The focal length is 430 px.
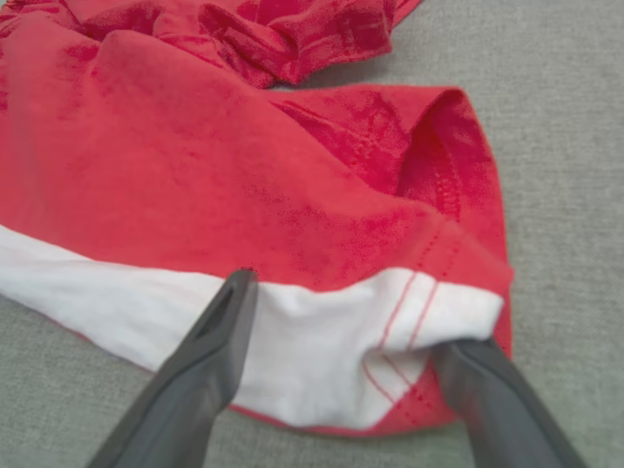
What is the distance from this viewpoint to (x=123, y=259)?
14.0 centimetres

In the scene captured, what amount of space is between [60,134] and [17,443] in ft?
0.36

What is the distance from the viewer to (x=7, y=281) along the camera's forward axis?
0.14 m

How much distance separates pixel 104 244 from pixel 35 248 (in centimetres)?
2.7

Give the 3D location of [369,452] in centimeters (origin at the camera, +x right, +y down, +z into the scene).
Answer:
(1.3, 4.9, 9.1)

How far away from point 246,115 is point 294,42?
0.05 meters

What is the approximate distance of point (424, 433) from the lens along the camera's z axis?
93 millimetres

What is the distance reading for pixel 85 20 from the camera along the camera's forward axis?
8.60 inches

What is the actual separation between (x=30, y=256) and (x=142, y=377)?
0.211 feet

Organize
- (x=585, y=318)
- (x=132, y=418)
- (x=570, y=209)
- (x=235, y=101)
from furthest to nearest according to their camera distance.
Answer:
(x=235, y=101) → (x=570, y=209) → (x=585, y=318) → (x=132, y=418)

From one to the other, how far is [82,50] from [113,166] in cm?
7.4

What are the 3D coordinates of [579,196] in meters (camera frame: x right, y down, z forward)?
(0.077, -0.011, 0.117)

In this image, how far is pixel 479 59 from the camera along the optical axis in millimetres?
167

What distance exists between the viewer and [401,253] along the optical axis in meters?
0.10

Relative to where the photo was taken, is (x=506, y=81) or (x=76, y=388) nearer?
(x=76, y=388)

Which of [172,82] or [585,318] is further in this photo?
[172,82]

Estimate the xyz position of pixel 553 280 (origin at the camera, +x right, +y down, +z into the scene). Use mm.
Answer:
(62, 12, 104)

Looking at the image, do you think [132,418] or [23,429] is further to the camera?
[23,429]

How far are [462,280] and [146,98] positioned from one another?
136mm

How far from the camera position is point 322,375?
0.10 metres

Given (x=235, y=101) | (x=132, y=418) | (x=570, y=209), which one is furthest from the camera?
(x=235, y=101)

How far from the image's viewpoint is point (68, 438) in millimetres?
115

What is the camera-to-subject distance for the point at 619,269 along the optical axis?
10.1 centimetres
